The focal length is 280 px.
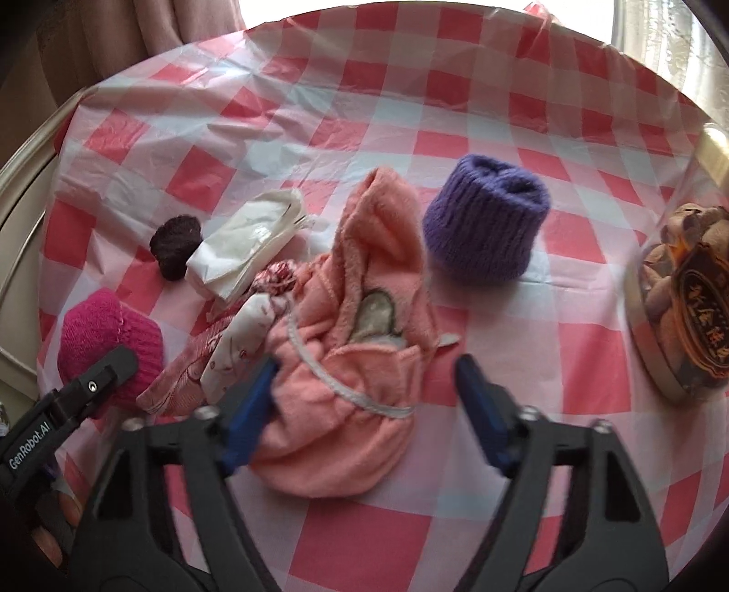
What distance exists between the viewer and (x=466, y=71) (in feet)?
0.87

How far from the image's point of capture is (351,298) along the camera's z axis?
104 mm

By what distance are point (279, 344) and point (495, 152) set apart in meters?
0.27

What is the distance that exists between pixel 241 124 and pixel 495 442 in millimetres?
333

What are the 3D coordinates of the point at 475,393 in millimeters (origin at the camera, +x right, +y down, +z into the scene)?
(38, 39, 90)

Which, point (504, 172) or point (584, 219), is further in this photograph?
point (584, 219)

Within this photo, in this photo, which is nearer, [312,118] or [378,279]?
[378,279]

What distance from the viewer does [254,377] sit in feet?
0.29

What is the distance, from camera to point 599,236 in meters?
0.17

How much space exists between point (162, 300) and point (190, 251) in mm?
48

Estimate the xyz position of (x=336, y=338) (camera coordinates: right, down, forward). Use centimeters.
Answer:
(-1.2, 2.0, 10.2)

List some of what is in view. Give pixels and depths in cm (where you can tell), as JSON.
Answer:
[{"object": "gold-lidded jar", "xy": [684, 310]}, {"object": "crumpled pink towel cloth", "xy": [360, 319], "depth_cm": 10.3}, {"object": "purple knitted cuff", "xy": [488, 228], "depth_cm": 12.2}, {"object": "patterned cloth", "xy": [228, 351], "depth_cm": 11.7}]

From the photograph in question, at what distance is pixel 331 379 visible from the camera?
0.303ft

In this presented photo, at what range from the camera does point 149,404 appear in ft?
0.37

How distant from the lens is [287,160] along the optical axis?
26.1 cm

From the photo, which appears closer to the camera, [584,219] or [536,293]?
[536,293]

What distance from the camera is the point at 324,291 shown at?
107 millimetres

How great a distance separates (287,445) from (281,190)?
0.14 meters
